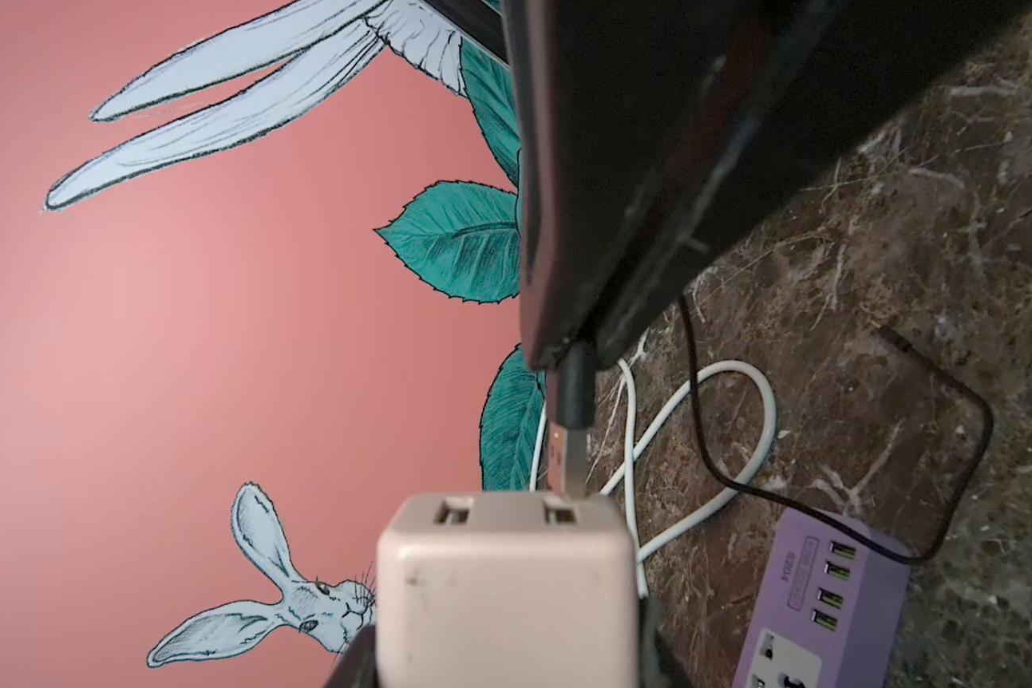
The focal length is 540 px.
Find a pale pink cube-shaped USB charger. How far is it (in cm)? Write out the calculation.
Pixel: (502, 590)
Edges: (377, 666), (638, 666)
Size in the image = 638 - 377 = 261 px
Actual size ≈ 3.8 cm
Distance from the camera = focal length · actual size / size in the image = 540 · 3.8 / 261 = 7.9 cm
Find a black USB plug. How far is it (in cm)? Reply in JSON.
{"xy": [577, 398], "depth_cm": 9.4}
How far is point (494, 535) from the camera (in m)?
0.08
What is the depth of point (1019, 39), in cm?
31.8
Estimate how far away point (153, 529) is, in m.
0.50
